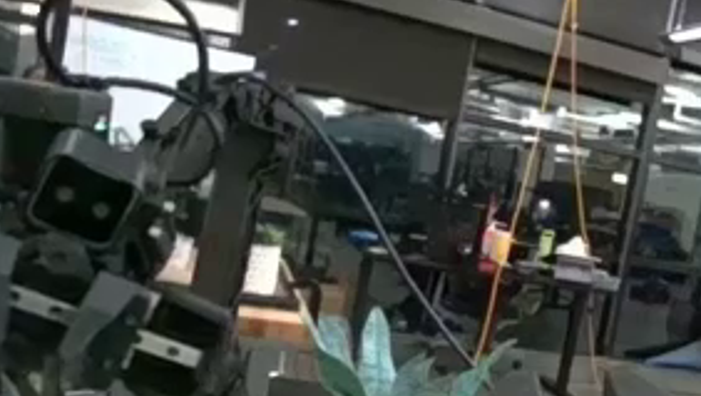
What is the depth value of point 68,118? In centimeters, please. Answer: The depth is 49 cm.
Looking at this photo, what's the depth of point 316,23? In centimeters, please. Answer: The camera is 384 cm from point 316,23.
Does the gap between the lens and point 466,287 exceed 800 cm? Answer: no
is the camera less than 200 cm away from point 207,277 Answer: yes
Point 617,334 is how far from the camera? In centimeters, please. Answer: Around 422 cm.
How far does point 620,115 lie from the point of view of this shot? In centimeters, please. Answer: Maybe 413 cm.
